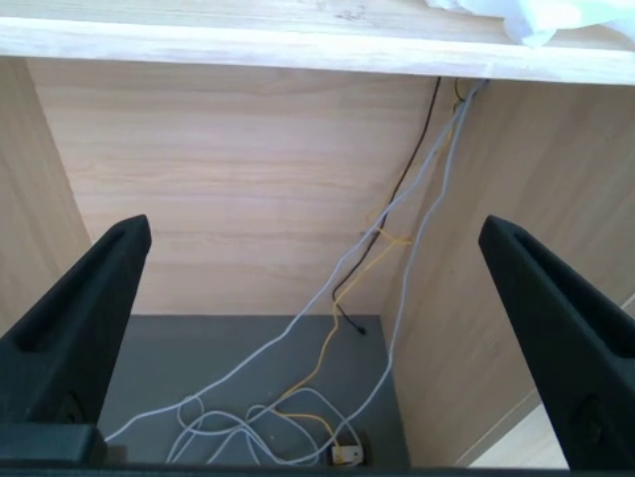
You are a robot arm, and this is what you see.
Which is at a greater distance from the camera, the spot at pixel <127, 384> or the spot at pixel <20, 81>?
the spot at pixel <127, 384>
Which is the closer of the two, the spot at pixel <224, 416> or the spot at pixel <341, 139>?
the spot at pixel <341, 139>
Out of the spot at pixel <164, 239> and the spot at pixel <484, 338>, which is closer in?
the spot at pixel <484, 338>
